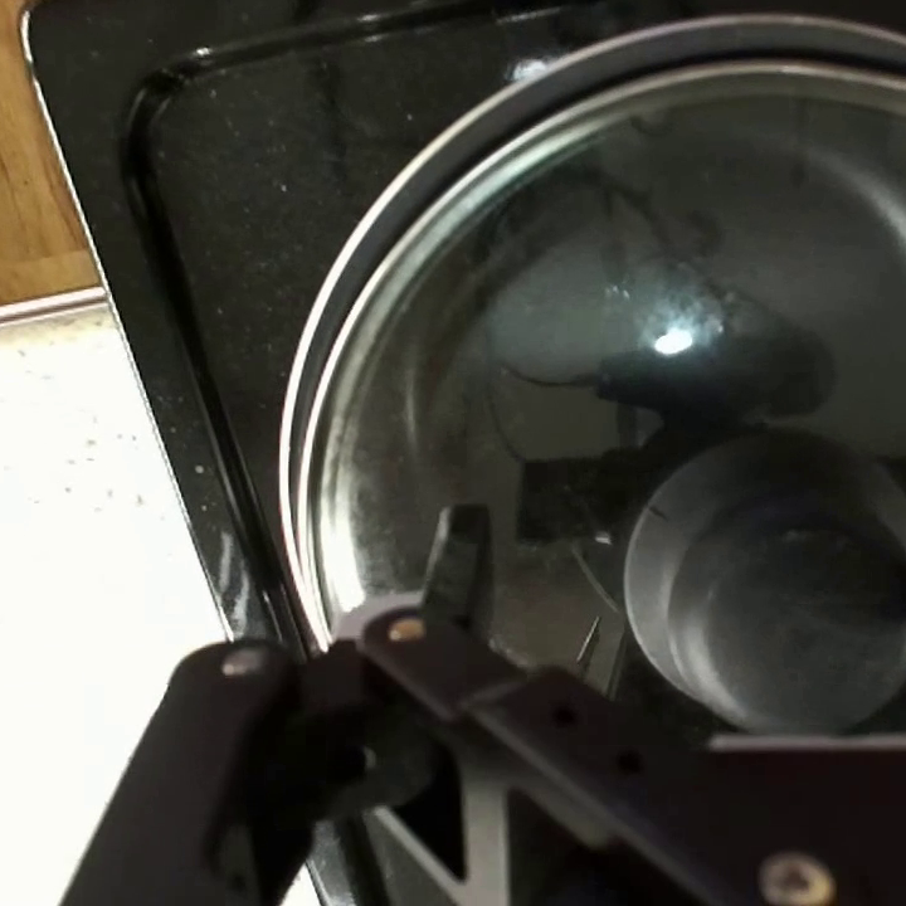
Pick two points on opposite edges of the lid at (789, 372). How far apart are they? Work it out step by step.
Physical span ≈ 12.1 cm
Opposite edges: (706, 711), (863, 73)
Apparent span = sqrt((863 - 706)^2 + (711 - 73)^2) = 657 px
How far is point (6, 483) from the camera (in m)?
0.347
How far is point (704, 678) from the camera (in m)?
0.156
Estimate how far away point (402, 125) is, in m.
0.265
